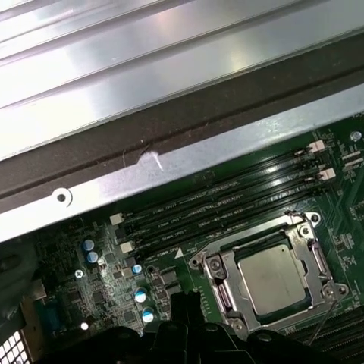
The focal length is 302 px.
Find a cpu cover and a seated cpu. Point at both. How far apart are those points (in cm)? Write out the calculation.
Cpu cover: pixel (218, 287), depth ≈ 21.4 cm
Seated cpu: pixel (272, 277), depth ≈ 21.0 cm
Offset across the image ≈ 3.8 cm
Depth offset = 21.4 - 21.0 = 0.4 cm
Straight-line distance = √(offset across the image² + depth offset²) = √(3.8² + 0.4²) = 3.8 cm
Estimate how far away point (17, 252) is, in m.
0.155
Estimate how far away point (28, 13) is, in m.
0.253
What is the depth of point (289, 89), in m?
0.073
